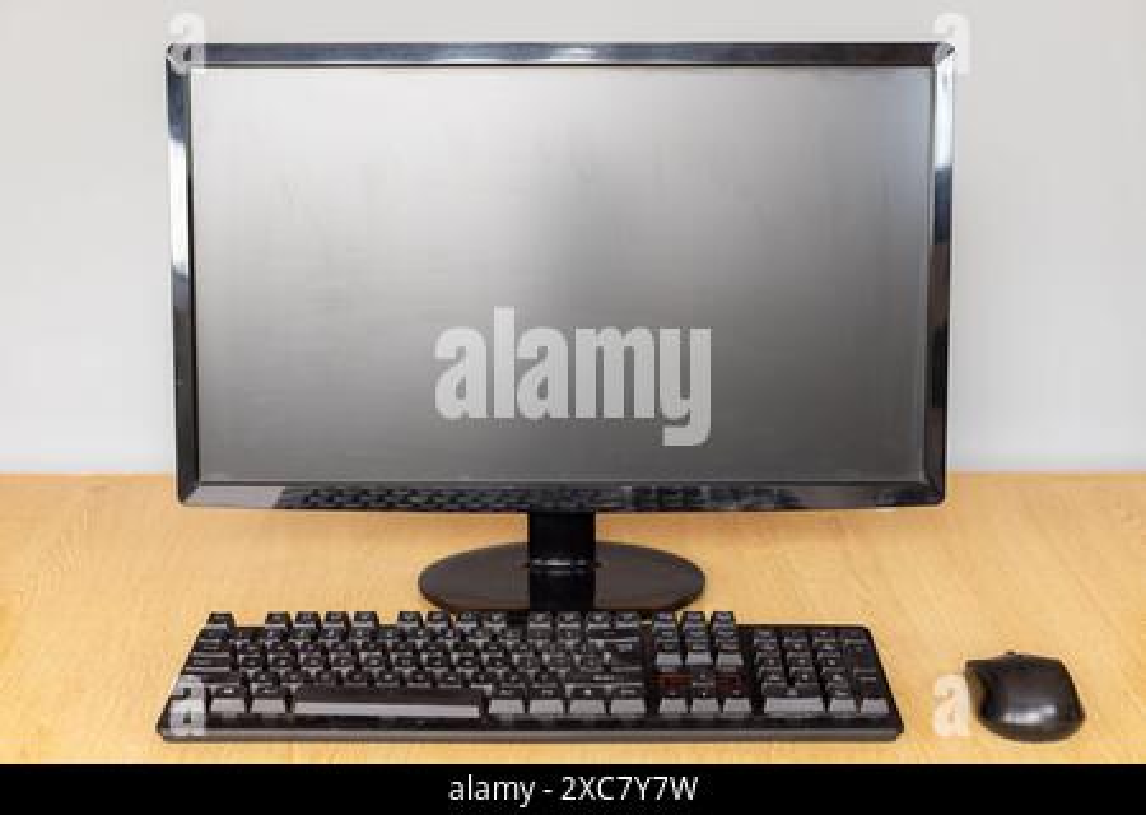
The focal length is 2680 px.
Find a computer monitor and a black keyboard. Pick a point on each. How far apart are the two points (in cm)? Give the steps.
Computer monitor: pixel (558, 289), depth ≈ 175.3 cm
Black keyboard: pixel (525, 678), depth ≈ 160.3 cm
Gap in the image plane ≈ 24.1 cm
Depth gap = 175.3 − 160.3 = 15.0 cm
Straight-line distance = √(gap in the image plane² + depth gap²) = √(24.1² + 15.0²) = 28.4 cm
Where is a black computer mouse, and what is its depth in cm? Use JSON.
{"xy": [1025, 696], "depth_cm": 157.4}
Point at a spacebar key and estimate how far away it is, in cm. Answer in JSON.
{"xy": [388, 701], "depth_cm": 157.9}
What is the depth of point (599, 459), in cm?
177.6
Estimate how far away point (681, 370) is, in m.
1.765
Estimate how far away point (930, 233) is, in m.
1.742
